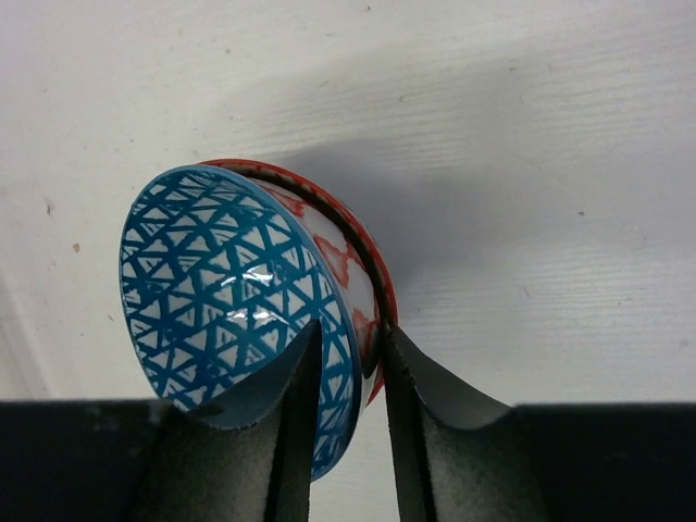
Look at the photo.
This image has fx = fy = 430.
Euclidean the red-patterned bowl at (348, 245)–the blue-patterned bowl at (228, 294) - 78 millimeters
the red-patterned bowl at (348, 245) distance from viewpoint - 145 millimeters
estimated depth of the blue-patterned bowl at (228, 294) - 197 millimeters
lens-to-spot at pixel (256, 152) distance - 208 millimeters
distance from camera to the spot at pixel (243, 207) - 179 millimeters
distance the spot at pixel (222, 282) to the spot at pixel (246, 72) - 98 millimeters
